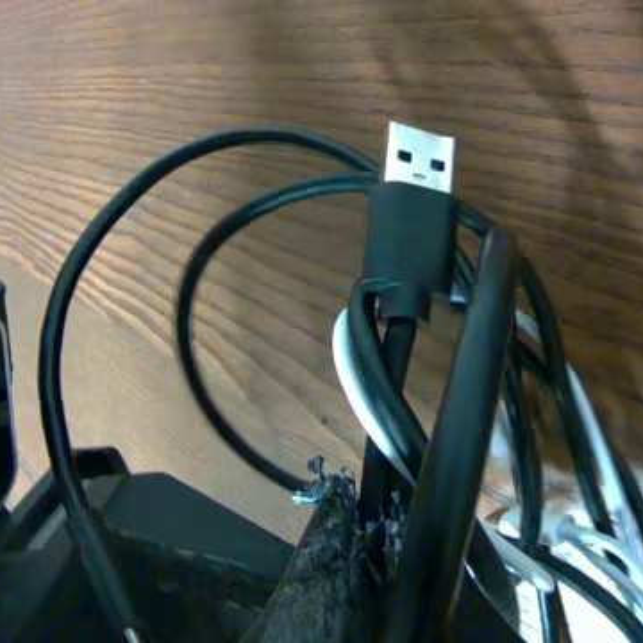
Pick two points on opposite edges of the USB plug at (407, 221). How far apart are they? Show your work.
Actual size ≈ 1.7 cm
Edges: (368, 218), (456, 226)
Size in pixels = √((456 - 368)² + (226 - 218)²) = 88 px
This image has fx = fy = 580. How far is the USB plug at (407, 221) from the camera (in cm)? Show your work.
Distance = focal length × actual size / size in pixels = 580 × 1.7 / 88 = 11.2 cm
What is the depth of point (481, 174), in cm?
16.6
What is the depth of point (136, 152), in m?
0.299
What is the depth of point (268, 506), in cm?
26.1
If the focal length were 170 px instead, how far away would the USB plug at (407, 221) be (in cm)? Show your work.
Distance = focal length × actual size / size in pixels = 170 × 1.7 / 88 = 3.3 cm
